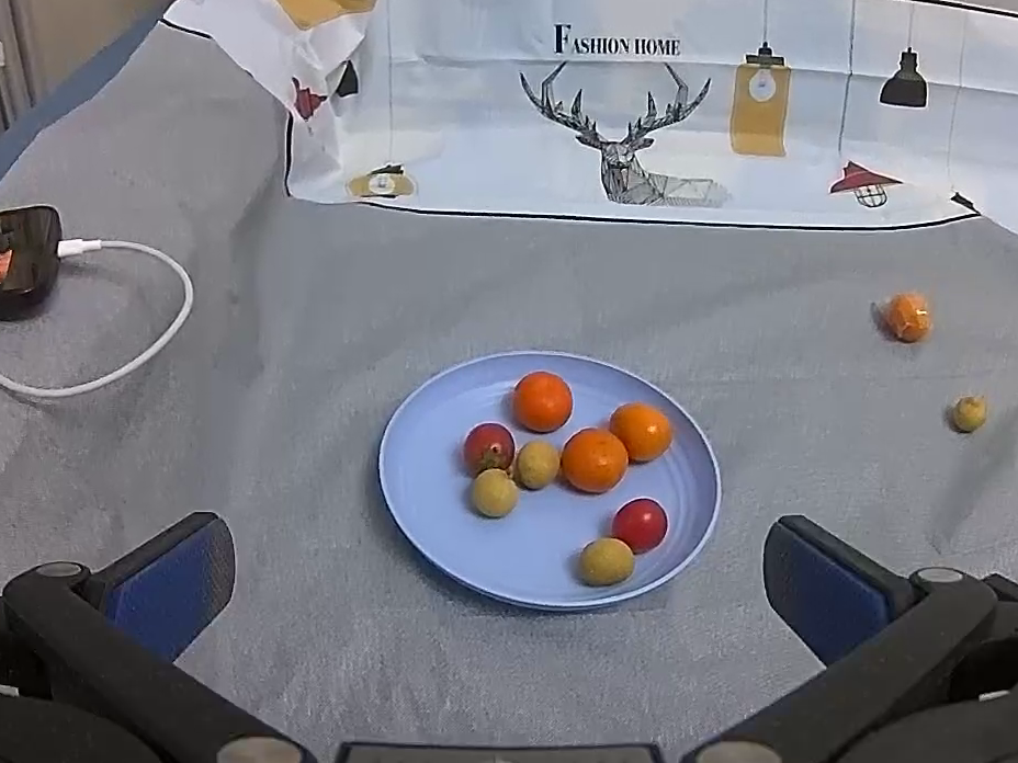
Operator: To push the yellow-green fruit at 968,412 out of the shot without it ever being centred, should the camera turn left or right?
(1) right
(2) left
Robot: (2)
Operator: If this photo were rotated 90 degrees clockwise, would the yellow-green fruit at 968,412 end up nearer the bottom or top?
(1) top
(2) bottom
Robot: (2)
